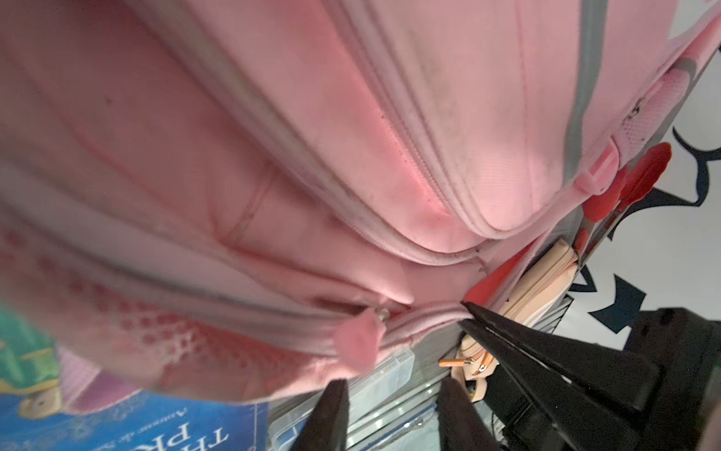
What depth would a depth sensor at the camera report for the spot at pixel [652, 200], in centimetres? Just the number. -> 50.9
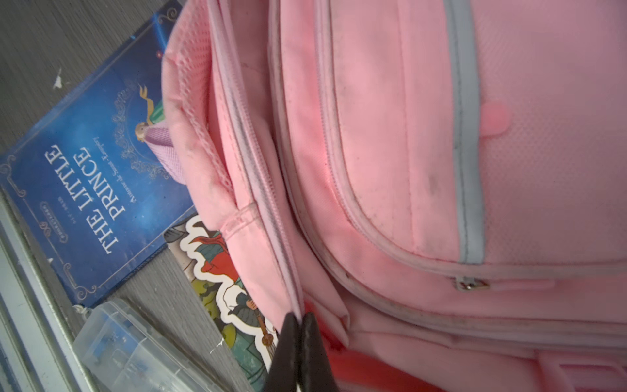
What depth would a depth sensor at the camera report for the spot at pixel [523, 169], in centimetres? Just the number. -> 8.6
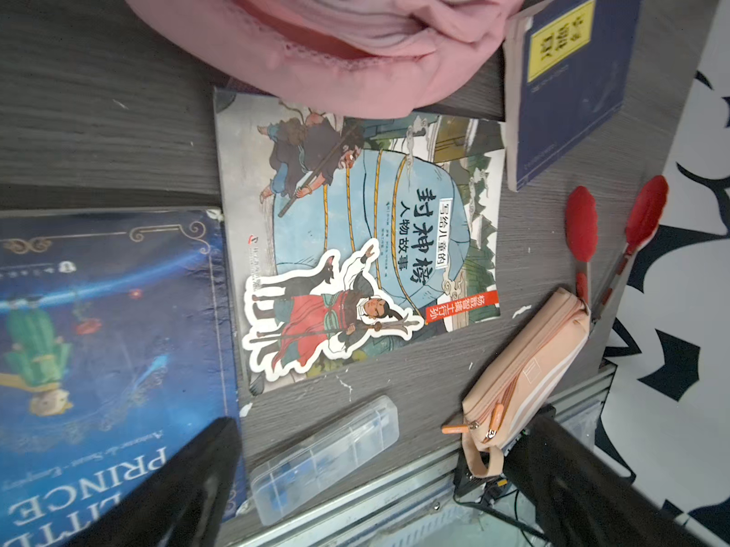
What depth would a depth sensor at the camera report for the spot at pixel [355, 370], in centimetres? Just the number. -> 26.6
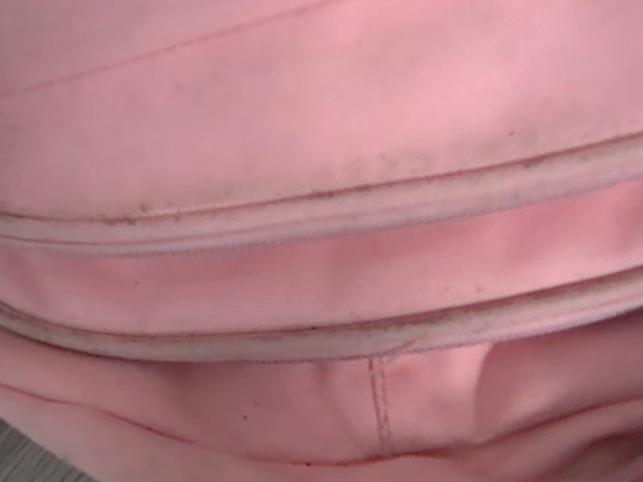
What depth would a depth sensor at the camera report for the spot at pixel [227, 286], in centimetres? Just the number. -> 10.7
